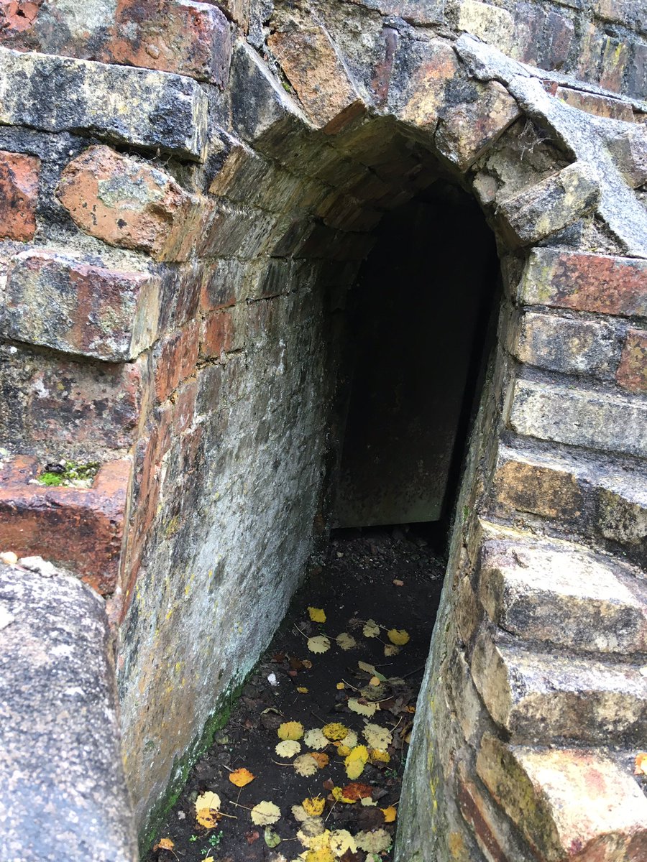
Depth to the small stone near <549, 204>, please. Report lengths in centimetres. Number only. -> 104.5
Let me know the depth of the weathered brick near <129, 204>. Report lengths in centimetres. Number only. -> 87.0
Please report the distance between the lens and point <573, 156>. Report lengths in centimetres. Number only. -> 105.3
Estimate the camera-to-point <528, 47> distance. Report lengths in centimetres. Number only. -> 115.5
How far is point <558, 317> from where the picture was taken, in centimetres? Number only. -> 105.4
